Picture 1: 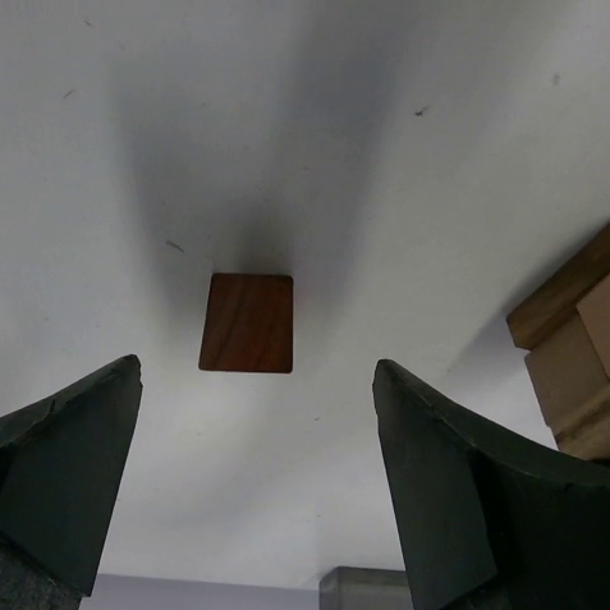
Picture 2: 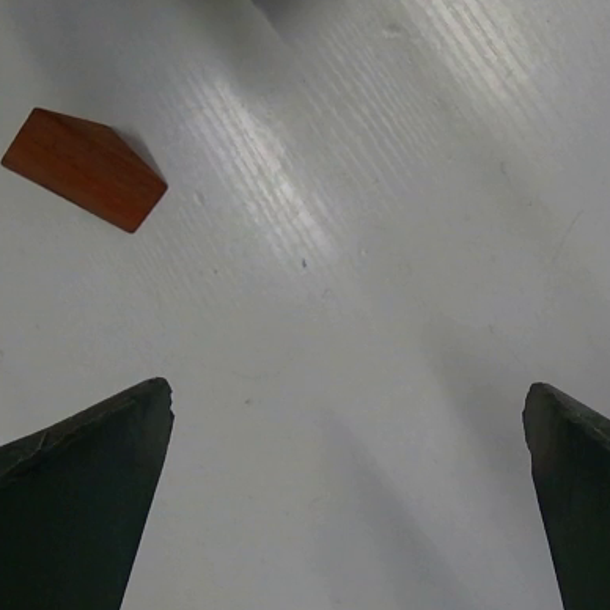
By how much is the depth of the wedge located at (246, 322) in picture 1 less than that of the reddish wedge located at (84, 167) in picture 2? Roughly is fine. 9 centimetres
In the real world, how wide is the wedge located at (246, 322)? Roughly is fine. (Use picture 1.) Around 3 centimetres
